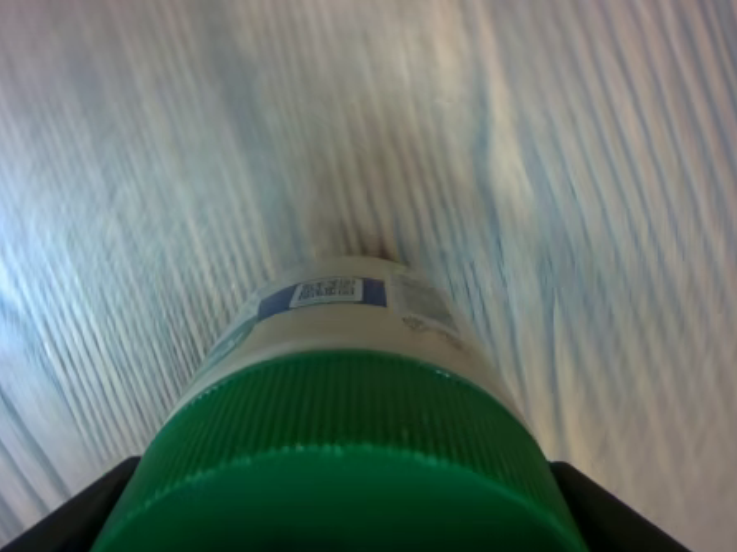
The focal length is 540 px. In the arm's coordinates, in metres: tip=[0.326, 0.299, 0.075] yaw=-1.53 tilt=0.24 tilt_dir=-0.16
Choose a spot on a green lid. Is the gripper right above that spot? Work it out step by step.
Green lid: at (342, 475)
Spot straight below the gripper: (350, 350)
Error right in the picture ~ -0.003 m
Error up in the picture ~ 0.020 m (measured in the arm's xy plane; from this camera angle, the point appears below the landing spot)
Picture right, in the arm's axes = (cos(yaw), sin(yaw)) = (cos(-1.53), sin(-1.53)) = (0.041, -0.999)
Picture up, in the arm's axes = (-sin(yaw), cos(yaw)) = (0.999, 0.041)
Move = error right * picture right + error up * picture up = -0.003 * (0.041, -0.999) + 0.020 * (0.999, 0.041) = (0.020, 0.004) m
Target = tip + move = (0.326, 0.299) + (0.020, 0.004) = (0.346, 0.303) m
Distance to move = sqrt(0.020**2 + 0.004**2) = 0.02040 m
Lined up (within 0.02 m)? 0.02040 >= 0.02, so no
